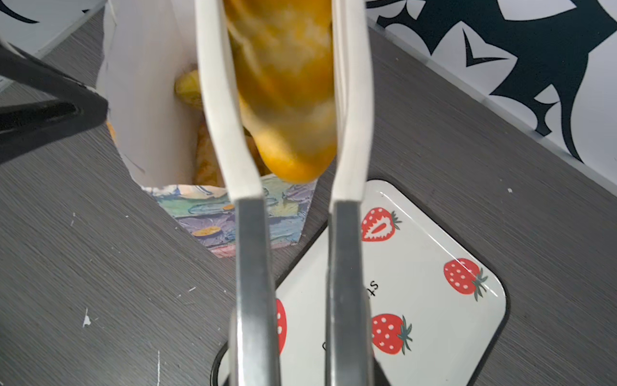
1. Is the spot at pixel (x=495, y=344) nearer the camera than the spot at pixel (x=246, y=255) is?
No.
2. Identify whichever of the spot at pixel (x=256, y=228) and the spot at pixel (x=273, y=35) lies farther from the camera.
The spot at pixel (x=273, y=35).
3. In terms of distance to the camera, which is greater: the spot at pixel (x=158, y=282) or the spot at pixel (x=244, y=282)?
The spot at pixel (x=158, y=282).
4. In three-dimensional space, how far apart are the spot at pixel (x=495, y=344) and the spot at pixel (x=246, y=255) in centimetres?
50.1 cm.
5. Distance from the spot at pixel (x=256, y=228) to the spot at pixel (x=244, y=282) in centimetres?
1.1 cm.
